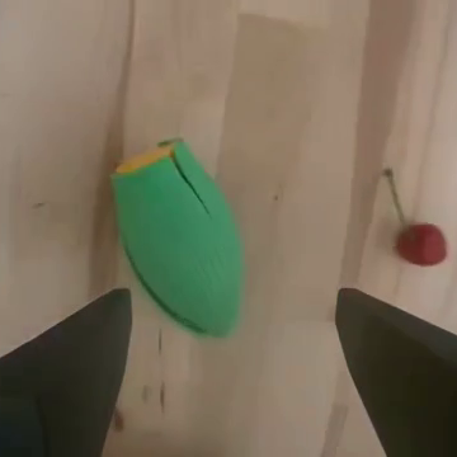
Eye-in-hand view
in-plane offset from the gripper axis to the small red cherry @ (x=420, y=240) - Right by 0.112 meters; down by 0.030 meters
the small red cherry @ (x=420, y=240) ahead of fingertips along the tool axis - 0.116 meters
